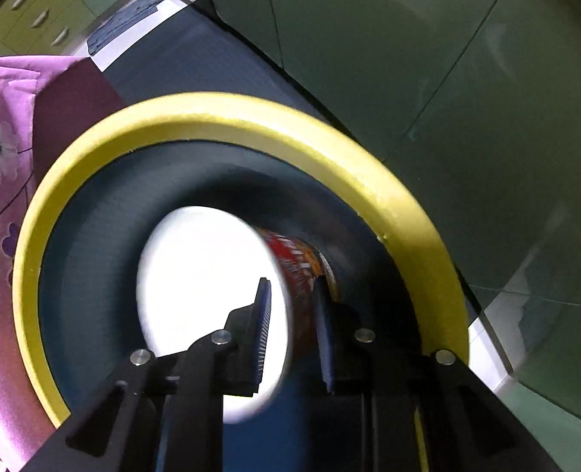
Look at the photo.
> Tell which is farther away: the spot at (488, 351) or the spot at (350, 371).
the spot at (488, 351)
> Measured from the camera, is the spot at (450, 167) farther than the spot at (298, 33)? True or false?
false
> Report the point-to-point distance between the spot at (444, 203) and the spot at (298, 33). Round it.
48 centimetres
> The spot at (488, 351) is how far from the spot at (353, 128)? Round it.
87 centimetres
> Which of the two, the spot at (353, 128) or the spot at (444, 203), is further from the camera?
the spot at (353, 128)
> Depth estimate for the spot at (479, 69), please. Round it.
19 centimetres
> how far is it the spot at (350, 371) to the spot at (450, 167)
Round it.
44 centimetres
